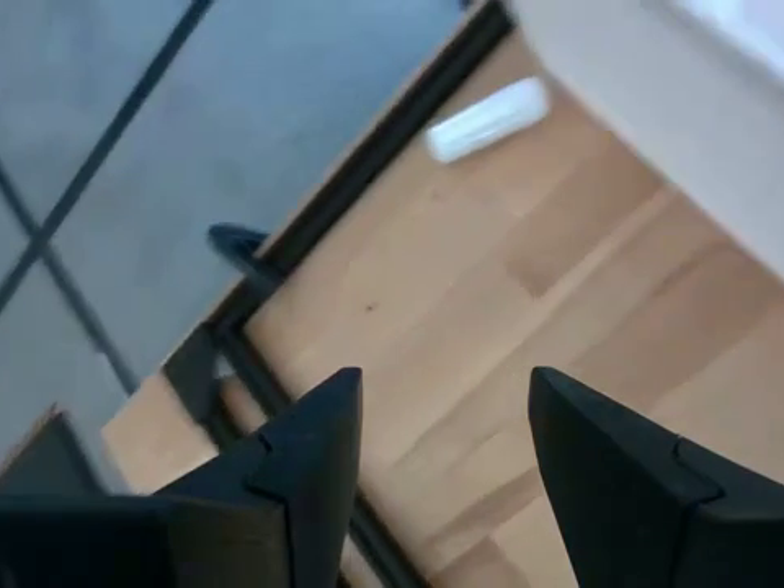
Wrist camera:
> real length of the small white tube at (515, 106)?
83 millimetres
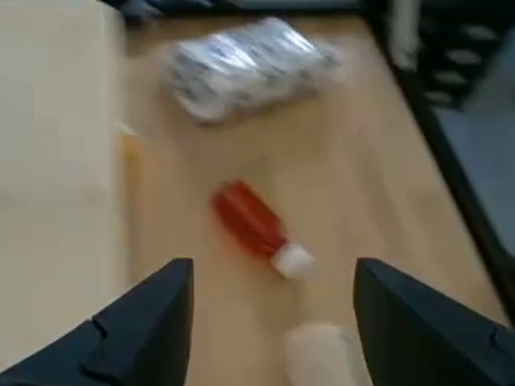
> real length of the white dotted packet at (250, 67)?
185 millimetres
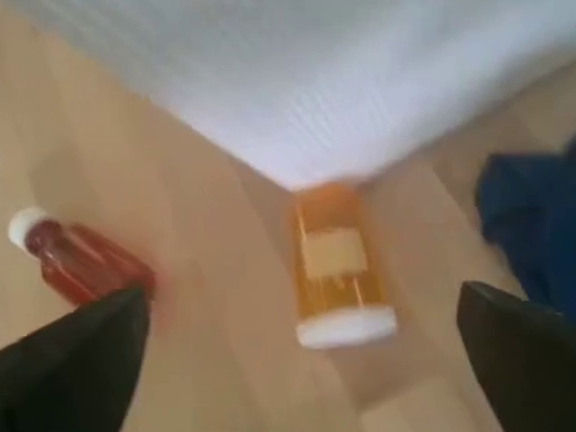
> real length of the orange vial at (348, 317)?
77 millimetres
